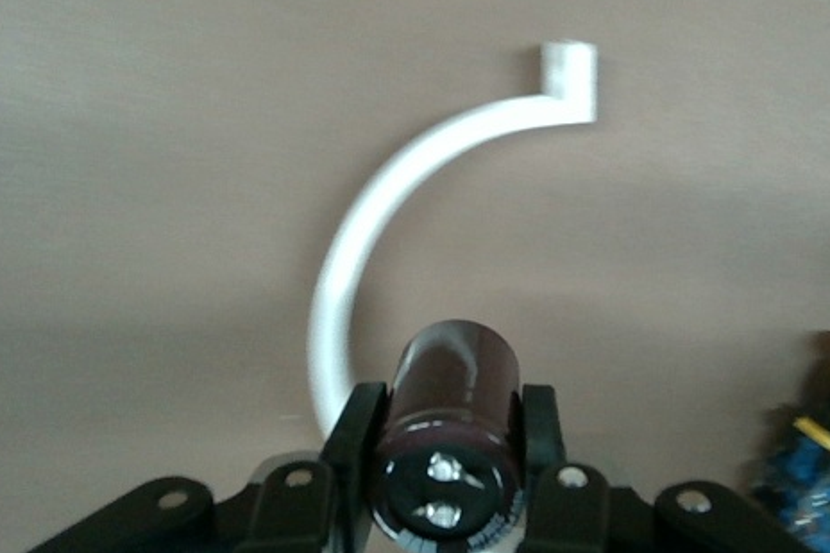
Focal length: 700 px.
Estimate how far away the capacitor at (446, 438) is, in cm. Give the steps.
Actual span ~ 2.5 cm
Edge pixels: (380, 438), (517, 438)
Span in pixels = 517 - 380 = 137 px
Distance = focal length * actual span / span in pixels = 700 * 2.5 / 137 = 12.8 cm
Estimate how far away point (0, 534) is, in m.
0.214
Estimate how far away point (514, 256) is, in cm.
24.1
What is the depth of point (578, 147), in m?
0.244
